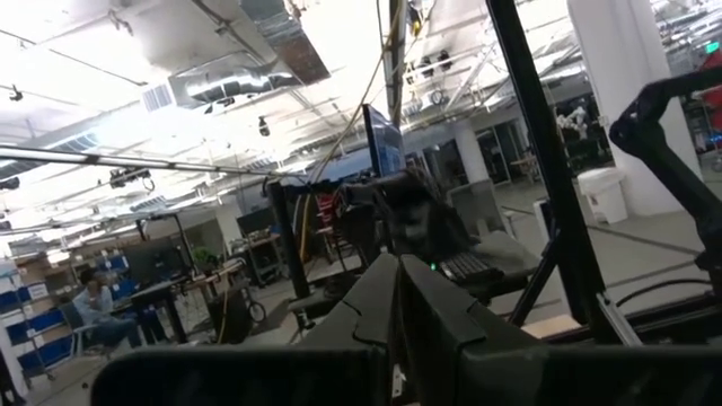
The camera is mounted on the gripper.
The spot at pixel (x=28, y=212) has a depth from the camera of 485 cm.
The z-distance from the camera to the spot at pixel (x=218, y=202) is 551 cm.
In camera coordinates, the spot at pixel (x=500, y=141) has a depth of 526 cm.
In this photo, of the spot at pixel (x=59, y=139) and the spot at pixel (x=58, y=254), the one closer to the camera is the spot at pixel (x=59, y=139).
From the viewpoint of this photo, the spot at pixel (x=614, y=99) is 358 cm away.
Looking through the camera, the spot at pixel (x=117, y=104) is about 404 cm away.
